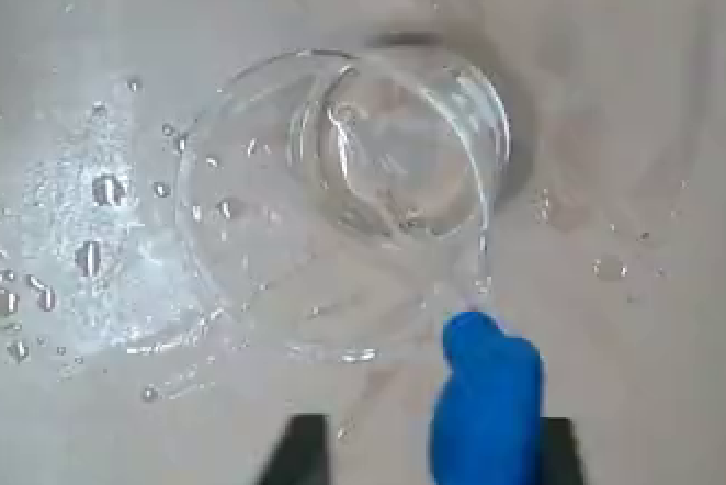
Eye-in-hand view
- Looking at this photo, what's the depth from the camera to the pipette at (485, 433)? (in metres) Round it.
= 0.14
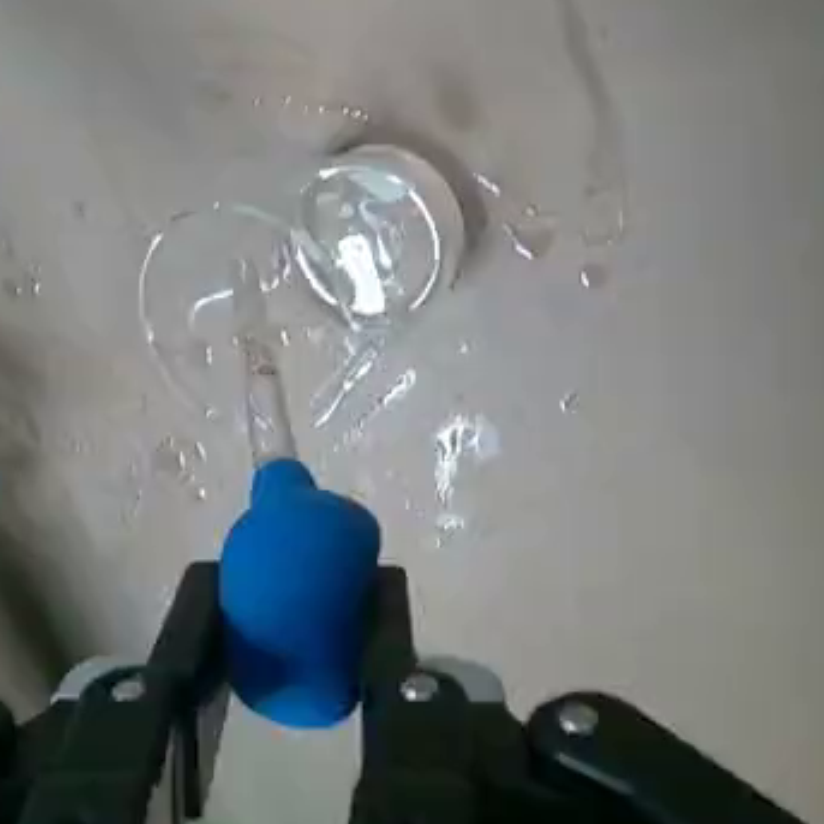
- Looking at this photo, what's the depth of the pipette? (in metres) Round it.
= 0.13
